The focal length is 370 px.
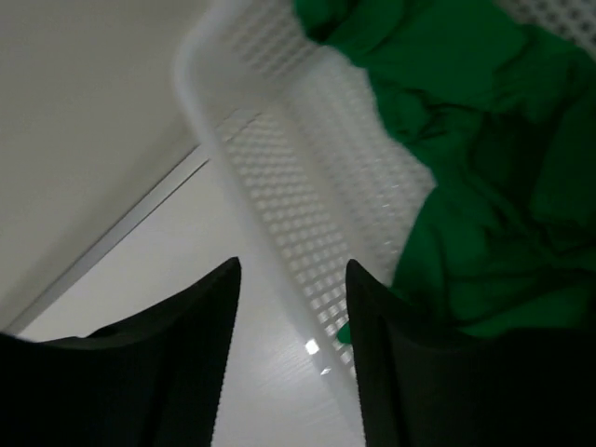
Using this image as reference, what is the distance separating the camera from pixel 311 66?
34.0cm

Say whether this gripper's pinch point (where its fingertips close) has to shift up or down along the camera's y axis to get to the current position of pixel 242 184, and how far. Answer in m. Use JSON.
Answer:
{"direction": "up", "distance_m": 0.046}

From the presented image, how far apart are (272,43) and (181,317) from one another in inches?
10.61

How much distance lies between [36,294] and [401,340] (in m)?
0.599

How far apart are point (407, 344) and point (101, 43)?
10.86 inches

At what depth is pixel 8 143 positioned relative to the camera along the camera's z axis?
0.890 feet

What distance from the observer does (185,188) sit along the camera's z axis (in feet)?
1.350

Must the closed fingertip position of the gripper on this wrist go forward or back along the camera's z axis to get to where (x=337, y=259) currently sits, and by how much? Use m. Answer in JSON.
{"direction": "forward", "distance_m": 0.161}

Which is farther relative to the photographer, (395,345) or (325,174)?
(325,174)

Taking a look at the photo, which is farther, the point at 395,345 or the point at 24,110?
the point at 24,110

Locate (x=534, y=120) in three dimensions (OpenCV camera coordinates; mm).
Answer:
(149, -66, 237)

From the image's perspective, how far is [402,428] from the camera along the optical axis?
0.069m

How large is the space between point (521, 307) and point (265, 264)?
0.178 metres

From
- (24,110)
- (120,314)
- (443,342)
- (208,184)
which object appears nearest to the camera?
(443,342)

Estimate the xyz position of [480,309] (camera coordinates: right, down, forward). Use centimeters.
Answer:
(12.5, 6.4, 26.1)

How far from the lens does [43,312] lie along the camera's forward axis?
51.0cm

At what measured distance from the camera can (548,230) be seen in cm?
23.7

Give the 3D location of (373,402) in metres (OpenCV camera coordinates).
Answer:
(0.016, 0.043, 0.087)

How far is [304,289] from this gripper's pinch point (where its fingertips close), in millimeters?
117

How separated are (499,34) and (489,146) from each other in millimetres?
74

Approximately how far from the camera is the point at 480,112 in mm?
254

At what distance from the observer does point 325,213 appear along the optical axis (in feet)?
1.086

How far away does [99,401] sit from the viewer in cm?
5.5

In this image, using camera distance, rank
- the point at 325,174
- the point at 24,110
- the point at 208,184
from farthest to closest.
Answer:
1. the point at 208,184
2. the point at 325,174
3. the point at 24,110

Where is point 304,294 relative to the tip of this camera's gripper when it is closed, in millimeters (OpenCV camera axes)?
(4, 33, 109)

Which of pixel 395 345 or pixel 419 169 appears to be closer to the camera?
pixel 395 345

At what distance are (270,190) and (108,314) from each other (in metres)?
0.310
